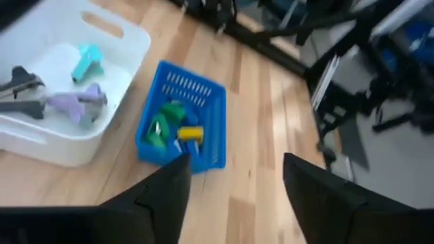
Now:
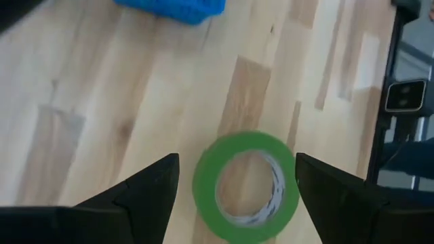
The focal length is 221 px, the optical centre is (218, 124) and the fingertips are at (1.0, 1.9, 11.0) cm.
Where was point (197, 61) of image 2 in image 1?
[199, 203]
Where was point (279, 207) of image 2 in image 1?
out of view
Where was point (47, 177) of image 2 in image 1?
out of view
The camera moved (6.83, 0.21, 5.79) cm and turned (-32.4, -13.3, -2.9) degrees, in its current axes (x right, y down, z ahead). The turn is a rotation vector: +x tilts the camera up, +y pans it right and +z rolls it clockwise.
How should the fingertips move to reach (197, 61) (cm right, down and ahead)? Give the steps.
Same point in image 1: (199, 203)
Lens distortion: small
With the camera's turn undone = (199, 203) rotated by (32.4, 13.3, 2.9) degrees = (251, 74)
Disparity in x = 251 - 197 = 54 px
Pixels from centre = 251 - 218 = 33 px
Depth = (focal length * move right - pixels from centre * move ahead) / disparity = (221 * 6.83 - 33 * 5.79) / 54 = (1509.43 - 191.07) / 54 = 1318.36 / 54 = 24.4 cm
Right of the camera = (x - centre x) * depth / focal length = (197 - 218) * 24.4 / 221 = -2.3 cm
Down from the camera = (y - centre y) * depth / focal length = (61 - 124) * 24.4 / 221 = -7.0 cm
From the fingertips = (right, down, depth) - fingertips = (-2.3, -7.0, 24.4) - (1.0, 1.9, 11.0) = (-3.3, -8.9, 13.4) cm
Is that point where the fingertips would close? no
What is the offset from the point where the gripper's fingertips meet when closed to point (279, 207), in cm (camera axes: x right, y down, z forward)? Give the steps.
Same point in image 1: out of view, so can't triangulate
Depth by eye ~ 24.2 cm
Right of the camera = (x - centre x) * depth / focal length = (279 - 218) * 24.2 / 221 = 6.7 cm
Down from the camera = (y - centre y) * depth / focal length = (207 - 124) * 24.2 / 221 = 9.1 cm
From the fingertips = (right, down, depth) - fingertips = (6.7, 9.1, 24.2) - (1.0, 1.9, 11.0) = (5.7, 7.2, 13.2) cm
Is that point where the fingertips would close? no
